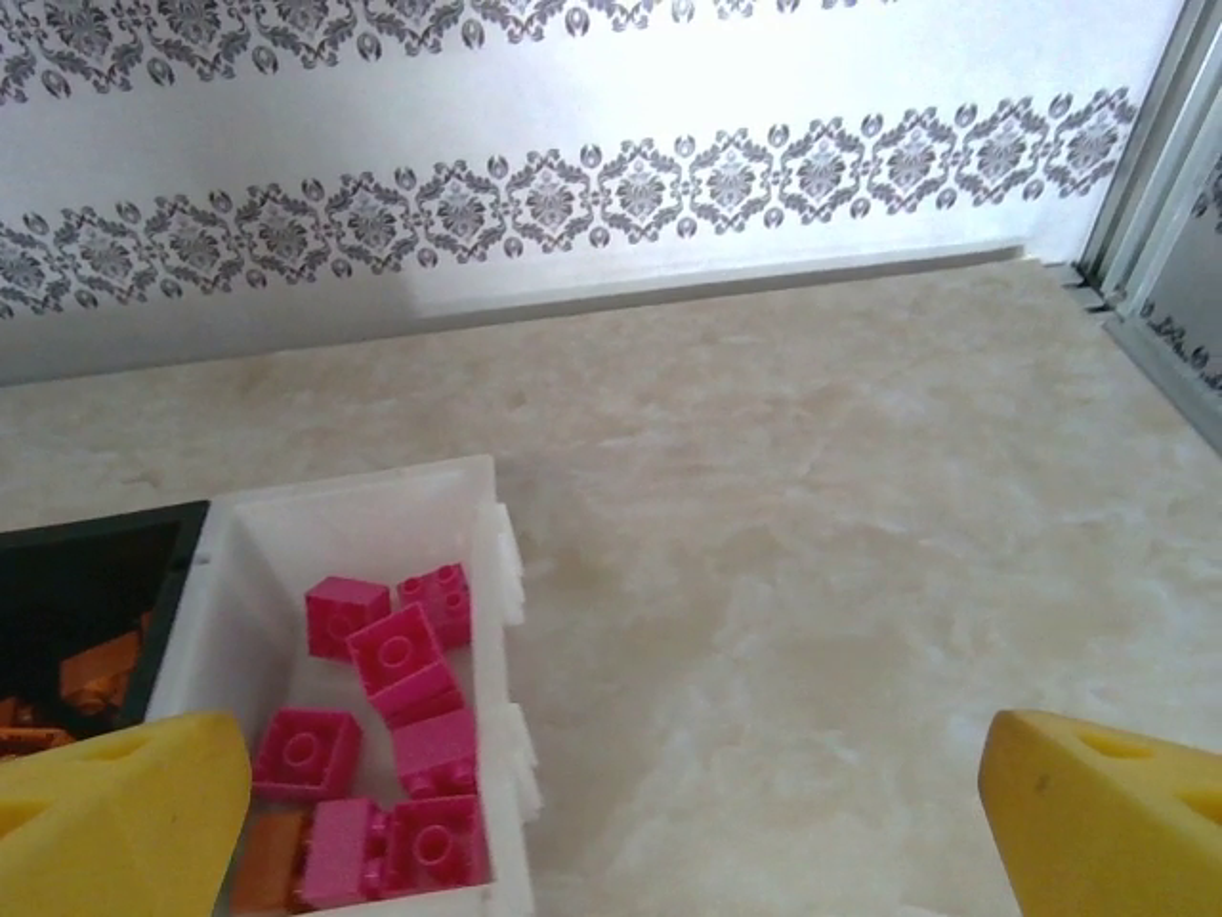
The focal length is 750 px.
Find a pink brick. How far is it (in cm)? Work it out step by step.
Position in the image: (434, 749)
Edge pixels: (431, 719), (441, 795)
Size in pixels = √((441 - 431)² + (795 - 719)²) = 77 px
Actual size ≈ 2.8 cm
Distance = focal length · actual size / size in pixels = 750 · 2.8 / 77 = 27.3 cm
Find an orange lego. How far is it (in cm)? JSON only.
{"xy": [273, 851], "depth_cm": 25.8}
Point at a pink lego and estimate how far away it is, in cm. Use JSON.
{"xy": [312, 746], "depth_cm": 29.7}
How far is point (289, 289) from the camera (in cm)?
52.0
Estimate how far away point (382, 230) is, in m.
0.496
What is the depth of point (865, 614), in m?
0.342
